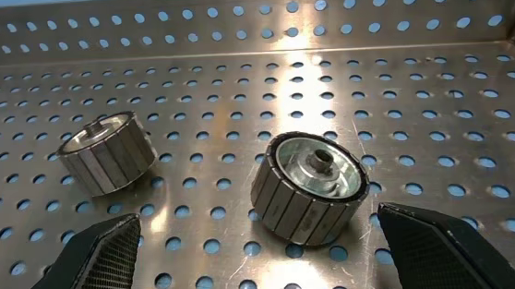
Measured from the camera, the metal rollers is 11.8 centimetres away.
From the image, the width of the metal rollers is estimated at 3.5 centimetres.
